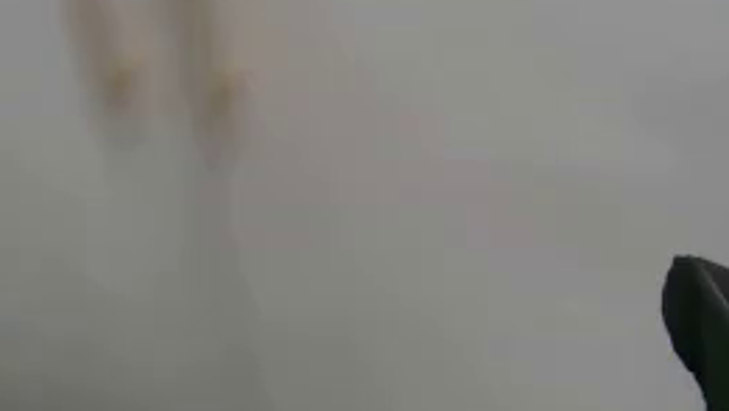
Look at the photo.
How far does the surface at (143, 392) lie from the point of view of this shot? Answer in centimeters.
97.5 cm.
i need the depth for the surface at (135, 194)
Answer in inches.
30.8 in.
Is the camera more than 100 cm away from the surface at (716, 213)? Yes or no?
No.
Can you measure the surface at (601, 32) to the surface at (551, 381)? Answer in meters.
0.282 m.
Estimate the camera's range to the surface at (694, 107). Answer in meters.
0.551 m.
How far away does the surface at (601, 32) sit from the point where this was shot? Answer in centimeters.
54.4 cm.
